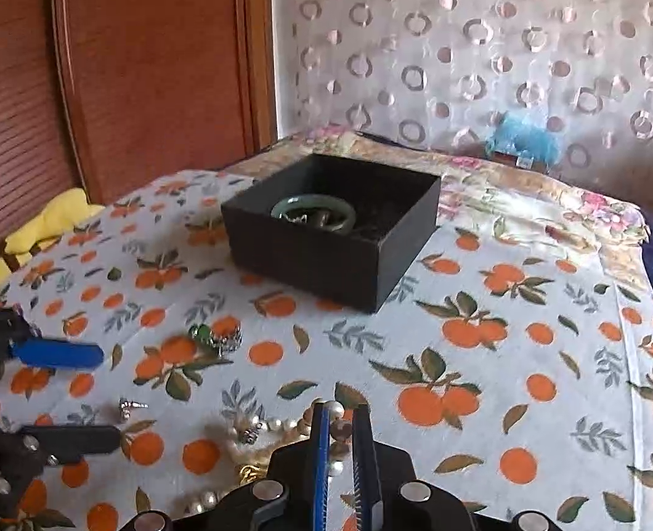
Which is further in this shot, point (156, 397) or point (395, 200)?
point (395, 200)

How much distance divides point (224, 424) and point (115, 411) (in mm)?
74

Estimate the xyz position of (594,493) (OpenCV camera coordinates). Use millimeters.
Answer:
(138, 111, 132)

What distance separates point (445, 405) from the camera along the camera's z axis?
18.8 centimetres

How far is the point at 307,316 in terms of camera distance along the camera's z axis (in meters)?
0.252

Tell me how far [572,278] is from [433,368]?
0.170 m

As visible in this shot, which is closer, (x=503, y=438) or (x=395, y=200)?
(x=503, y=438)

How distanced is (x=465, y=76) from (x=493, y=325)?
77.30 inches

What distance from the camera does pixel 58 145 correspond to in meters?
0.766

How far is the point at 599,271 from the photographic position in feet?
2.557

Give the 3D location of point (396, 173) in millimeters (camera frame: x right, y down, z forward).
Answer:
(59, -81, 320)

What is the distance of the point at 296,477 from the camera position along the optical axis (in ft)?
0.254

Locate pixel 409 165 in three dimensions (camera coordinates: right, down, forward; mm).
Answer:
(295, -367, 1319)

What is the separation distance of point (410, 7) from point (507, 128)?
842 millimetres

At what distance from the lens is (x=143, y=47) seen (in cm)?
87.8

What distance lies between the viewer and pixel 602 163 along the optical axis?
5.122 ft

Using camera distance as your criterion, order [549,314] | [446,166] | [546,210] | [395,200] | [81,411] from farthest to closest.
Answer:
[446,166], [546,210], [395,200], [549,314], [81,411]

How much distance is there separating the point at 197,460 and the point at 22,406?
5.99 inches

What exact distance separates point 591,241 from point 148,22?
4.664 ft

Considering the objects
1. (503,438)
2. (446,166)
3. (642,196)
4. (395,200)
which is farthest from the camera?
(642,196)

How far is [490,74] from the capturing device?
5.561 feet

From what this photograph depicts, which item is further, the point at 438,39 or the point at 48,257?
the point at 438,39

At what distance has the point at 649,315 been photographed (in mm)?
236
